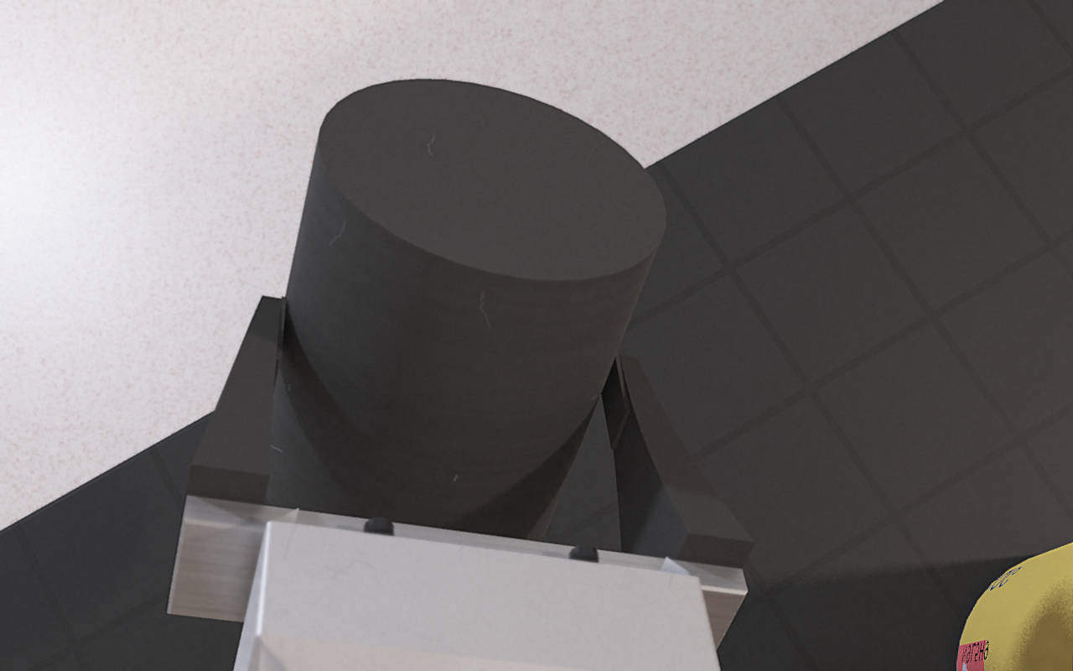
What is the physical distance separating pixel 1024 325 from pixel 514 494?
0.704 feet

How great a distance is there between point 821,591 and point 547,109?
0.183 m

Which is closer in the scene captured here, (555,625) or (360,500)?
(555,625)

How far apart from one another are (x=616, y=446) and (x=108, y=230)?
99.5cm

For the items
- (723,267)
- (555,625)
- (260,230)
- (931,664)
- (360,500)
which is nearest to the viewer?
(555,625)

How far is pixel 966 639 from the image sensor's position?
0.389m

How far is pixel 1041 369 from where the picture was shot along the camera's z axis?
42.2 centimetres

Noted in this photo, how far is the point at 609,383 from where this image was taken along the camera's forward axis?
0.291 m

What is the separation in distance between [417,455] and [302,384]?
0.089 ft

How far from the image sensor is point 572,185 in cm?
27.1

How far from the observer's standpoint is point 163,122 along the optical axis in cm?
122.2

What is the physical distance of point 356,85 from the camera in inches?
48.42

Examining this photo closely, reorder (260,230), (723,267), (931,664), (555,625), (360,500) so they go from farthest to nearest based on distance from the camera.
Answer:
(260,230) > (723,267) > (931,664) > (360,500) > (555,625)

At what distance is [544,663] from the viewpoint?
0.668ft

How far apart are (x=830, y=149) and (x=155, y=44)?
36.63 inches

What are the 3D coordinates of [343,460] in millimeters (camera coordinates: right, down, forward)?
(-37, 24, 272)

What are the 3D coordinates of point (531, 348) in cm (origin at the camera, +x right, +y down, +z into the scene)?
(-0.1, 0.2, 25.2)

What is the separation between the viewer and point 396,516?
0.904 ft

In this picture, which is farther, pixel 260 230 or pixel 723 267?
pixel 260 230

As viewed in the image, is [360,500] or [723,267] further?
[723,267]

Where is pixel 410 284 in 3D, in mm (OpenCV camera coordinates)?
(-22, -9, 245)

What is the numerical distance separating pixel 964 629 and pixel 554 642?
0.741 feet

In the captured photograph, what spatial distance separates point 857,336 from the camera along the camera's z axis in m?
0.425
